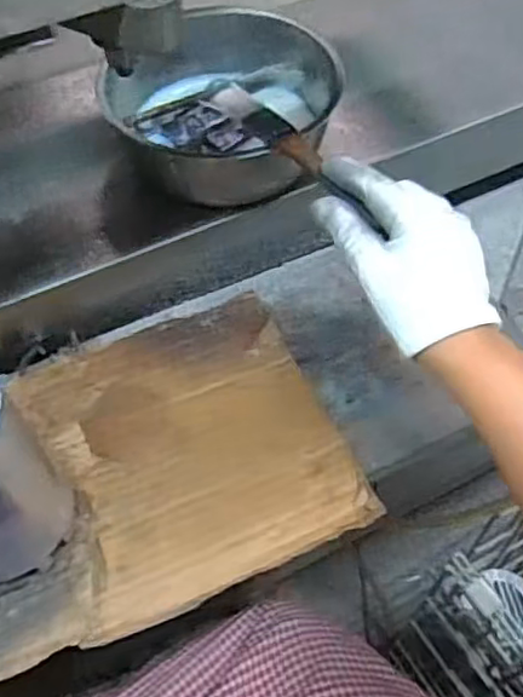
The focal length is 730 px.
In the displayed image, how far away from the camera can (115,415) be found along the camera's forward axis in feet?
1.773

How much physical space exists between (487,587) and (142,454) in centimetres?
45.3

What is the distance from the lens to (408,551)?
4.000ft

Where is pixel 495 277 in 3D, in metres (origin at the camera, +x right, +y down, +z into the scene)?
(0.224, -0.068, 0.708)

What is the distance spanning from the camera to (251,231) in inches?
24.17

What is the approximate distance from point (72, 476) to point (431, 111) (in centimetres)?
45.3

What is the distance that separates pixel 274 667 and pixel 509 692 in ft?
1.225

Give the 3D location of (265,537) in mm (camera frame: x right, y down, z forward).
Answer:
(2, 124, 487)

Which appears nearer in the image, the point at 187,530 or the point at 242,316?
the point at 187,530

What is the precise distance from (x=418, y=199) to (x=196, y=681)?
1.427ft

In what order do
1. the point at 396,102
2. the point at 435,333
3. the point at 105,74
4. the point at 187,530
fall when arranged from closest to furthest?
the point at 435,333
the point at 187,530
the point at 105,74
the point at 396,102

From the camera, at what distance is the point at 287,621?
651mm

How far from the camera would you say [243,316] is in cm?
59.0

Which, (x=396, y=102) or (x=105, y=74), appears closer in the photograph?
(x=105, y=74)

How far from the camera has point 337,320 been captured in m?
0.591

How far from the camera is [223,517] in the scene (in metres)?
0.496

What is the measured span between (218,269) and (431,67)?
11.78 inches

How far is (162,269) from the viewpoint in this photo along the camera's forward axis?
597 mm

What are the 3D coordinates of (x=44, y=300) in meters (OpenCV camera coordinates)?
(-0.170, -0.037, 0.566)

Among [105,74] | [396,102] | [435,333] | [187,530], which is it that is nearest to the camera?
[435,333]

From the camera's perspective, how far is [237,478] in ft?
1.675

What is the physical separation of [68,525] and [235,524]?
110 mm

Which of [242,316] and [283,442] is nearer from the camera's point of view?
[283,442]
